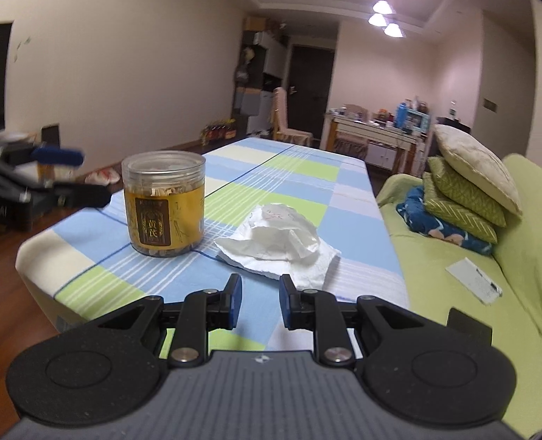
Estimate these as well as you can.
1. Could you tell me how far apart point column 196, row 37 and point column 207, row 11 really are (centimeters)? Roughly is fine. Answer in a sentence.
The actual distance between point column 196, row 37 and point column 207, row 11 is close to 55 centimeters.
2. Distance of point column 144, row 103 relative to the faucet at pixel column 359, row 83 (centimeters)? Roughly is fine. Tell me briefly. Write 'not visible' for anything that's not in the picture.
not visible
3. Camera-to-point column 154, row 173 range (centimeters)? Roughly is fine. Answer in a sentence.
The z-distance from the camera to point column 154, row 173 is 22 centimeters.
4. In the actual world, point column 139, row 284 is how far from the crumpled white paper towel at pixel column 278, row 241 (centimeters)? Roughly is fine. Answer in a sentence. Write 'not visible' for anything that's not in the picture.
The distance separating point column 139, row 284 and the crumpled white paper towel at pixel column 278, row 241 is roughly 14 centimeters.
